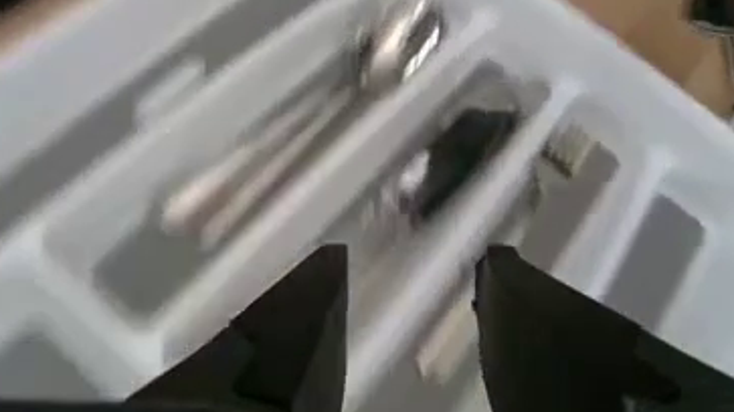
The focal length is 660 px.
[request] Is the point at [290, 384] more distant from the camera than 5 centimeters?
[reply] yes
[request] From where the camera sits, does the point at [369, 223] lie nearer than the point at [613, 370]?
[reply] no
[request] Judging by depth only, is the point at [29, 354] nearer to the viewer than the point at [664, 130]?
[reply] yes
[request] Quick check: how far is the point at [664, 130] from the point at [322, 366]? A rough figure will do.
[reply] about 32 centimeters
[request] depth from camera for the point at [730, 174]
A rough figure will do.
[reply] about 34 centimeters
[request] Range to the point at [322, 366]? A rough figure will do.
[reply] about 8 centimeters
